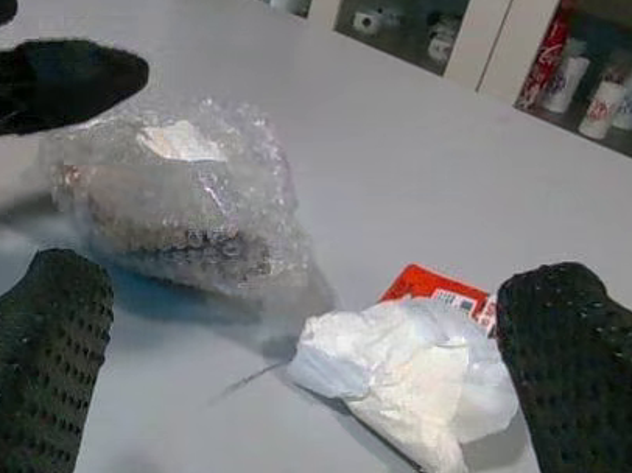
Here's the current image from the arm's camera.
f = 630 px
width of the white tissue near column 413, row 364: 65mm.
